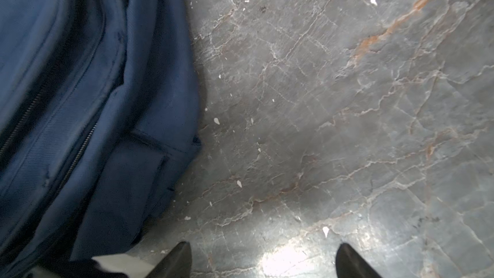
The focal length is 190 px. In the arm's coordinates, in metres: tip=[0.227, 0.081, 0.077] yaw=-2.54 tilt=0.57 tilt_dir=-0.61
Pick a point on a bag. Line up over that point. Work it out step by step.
Bag: at (100, 100)
Spot straight below the gripper: (281, 210)
Error right in the picture ≈ -0.105 m
Error up in the picture ≈ 0.077 m
Picture right, in the arm's axes = (cos(yaw), sin(yaw)) = (cos(-2.54), sin(-2.54)) = (-0.824, -0.566)
Picture up, in the arm's axes = (-sin(yaw), cos(yaw)) = (0.566, -0.824)
Move = error right · picture right + error up · picture up = -0.105 · (-0.824, -0.566) + 0.077 · (0.566, -0.824) = (0.130, -0.004) m
New position = tip + move = (0.227, 0.081) + (0.130, -0.004) = (0.357, 0.077) m
Distance to move = √(0.130² + (-0.004)²) = 0.130 m
Lined up before the move (within 0.02 m)? 0.130 ≥ 0.02, so no
